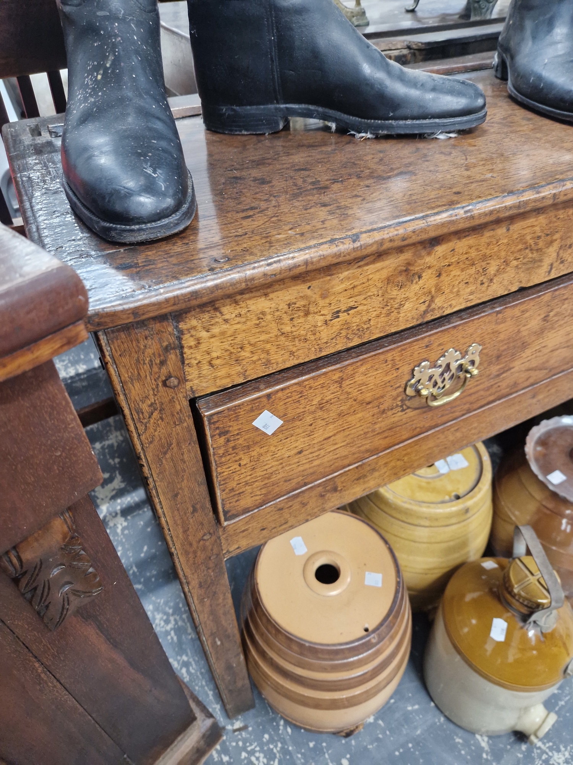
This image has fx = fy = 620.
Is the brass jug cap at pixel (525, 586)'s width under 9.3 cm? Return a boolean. true
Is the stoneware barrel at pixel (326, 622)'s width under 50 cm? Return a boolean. true
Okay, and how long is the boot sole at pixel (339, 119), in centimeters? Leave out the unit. 28.8
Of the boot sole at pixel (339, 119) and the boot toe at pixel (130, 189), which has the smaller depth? boot toe
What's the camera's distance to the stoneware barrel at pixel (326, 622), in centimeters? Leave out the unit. 84.7
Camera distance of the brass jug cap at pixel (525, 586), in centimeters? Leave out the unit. 83.2
